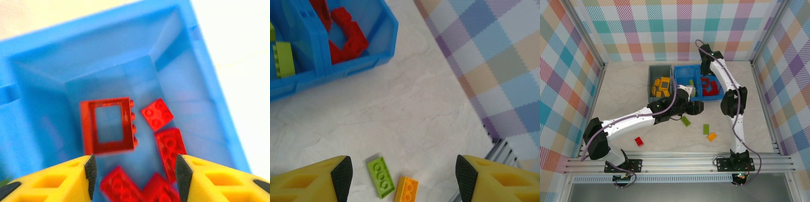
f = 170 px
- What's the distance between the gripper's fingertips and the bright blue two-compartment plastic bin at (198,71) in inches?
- 3.5 inches
